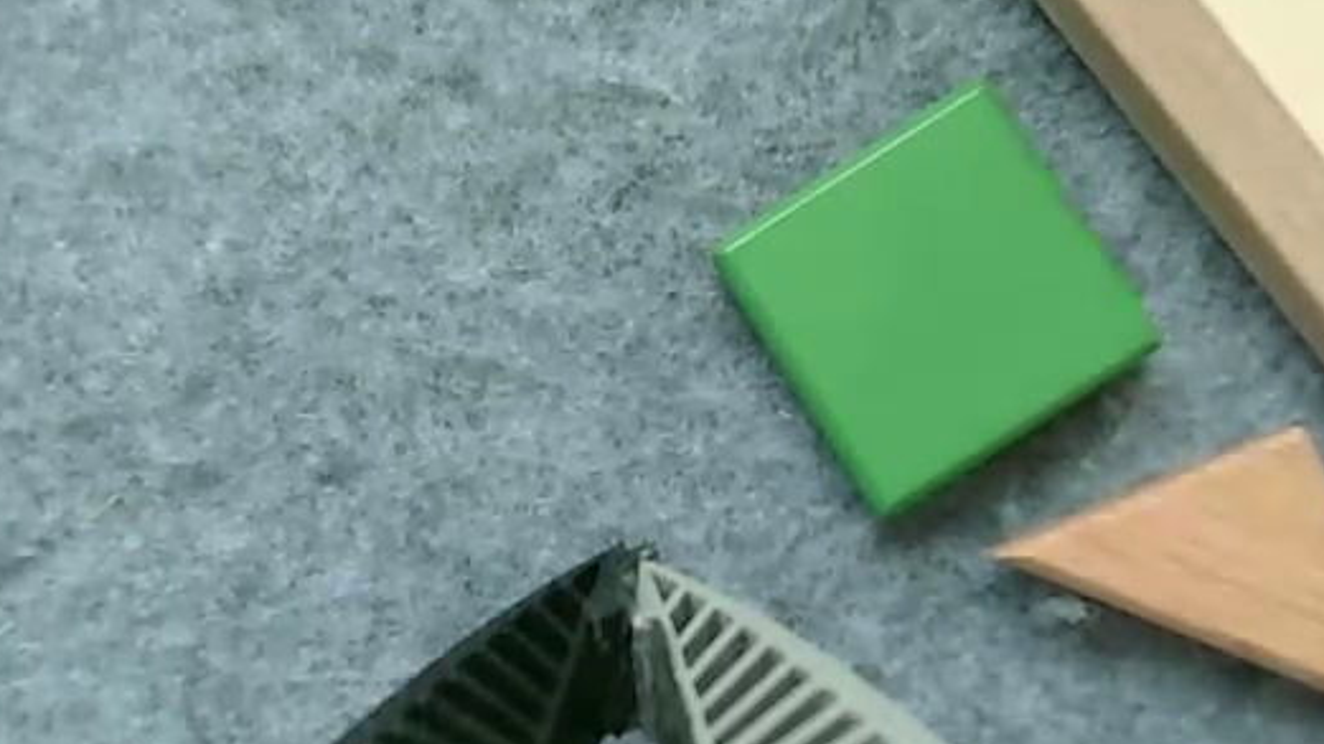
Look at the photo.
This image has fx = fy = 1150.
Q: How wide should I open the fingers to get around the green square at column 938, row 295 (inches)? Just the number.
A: 1.4
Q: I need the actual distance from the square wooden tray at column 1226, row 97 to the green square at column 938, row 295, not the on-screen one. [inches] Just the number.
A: 1.4
